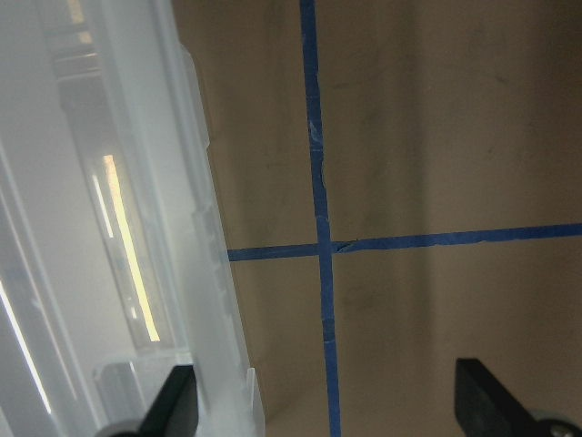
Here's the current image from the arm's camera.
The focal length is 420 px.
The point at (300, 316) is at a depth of 35 cm.
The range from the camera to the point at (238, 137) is 30 cm.
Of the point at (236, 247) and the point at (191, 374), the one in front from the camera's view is the point at (191, 374).
